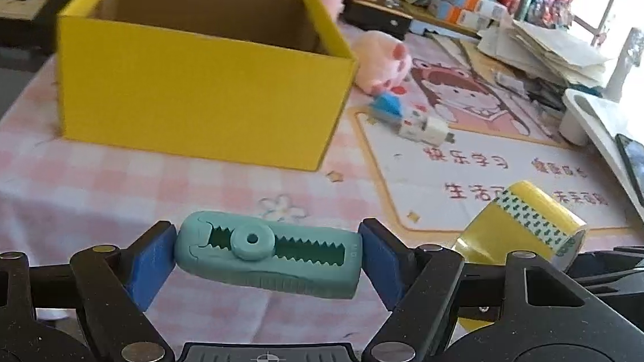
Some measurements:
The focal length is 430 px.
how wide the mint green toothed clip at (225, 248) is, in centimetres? 2.0
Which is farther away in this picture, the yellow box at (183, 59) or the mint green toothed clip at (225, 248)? yellow box
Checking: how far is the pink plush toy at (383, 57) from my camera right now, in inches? 20.7
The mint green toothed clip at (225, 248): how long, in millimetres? 55
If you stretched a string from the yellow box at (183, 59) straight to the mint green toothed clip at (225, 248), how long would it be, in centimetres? 21.4
